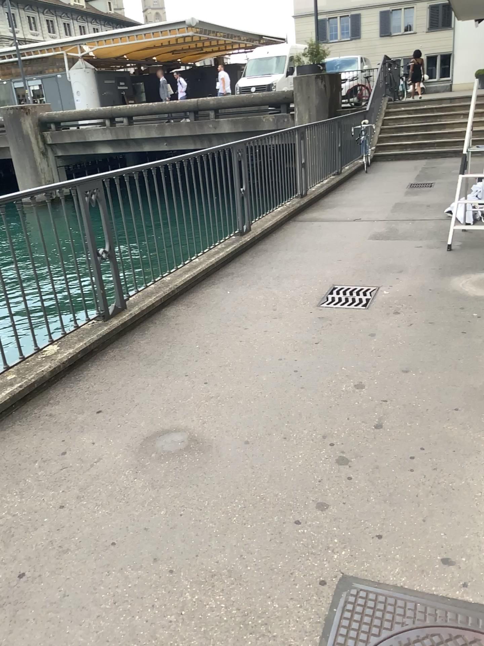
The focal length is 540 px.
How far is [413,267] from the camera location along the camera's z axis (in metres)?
4.90

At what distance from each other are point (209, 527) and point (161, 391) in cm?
117

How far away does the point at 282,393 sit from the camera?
9.86ft

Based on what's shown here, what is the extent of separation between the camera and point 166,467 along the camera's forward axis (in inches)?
97.0

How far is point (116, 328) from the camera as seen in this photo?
409 centimetres

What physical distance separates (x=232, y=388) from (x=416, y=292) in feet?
6.49

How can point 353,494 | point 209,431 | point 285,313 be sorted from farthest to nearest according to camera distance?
point 285,313
point 209,431
point 353,494

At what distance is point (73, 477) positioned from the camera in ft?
8.03

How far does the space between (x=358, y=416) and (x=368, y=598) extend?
1.09 metres

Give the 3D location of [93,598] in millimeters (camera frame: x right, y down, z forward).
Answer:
(-502, 959, 1826)

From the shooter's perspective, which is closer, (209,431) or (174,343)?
(209,431)

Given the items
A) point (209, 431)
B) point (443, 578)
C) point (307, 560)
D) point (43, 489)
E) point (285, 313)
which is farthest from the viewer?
point (285, 313)

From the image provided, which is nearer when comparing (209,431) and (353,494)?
(353,494)

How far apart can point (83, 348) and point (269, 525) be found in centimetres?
215

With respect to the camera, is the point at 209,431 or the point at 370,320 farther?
the point at 370,320

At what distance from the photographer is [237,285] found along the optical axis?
16.1 ft

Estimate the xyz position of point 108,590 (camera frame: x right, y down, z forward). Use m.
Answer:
(-0.46, 0.95, 1.85)

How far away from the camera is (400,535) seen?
1964 mm

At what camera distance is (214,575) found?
1.87 m

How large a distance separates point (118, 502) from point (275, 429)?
83cm

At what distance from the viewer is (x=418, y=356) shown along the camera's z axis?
3264 mm

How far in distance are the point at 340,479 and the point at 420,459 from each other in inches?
14.9

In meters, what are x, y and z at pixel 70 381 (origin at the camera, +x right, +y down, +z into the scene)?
(-1.06, 0.41, 3.36)
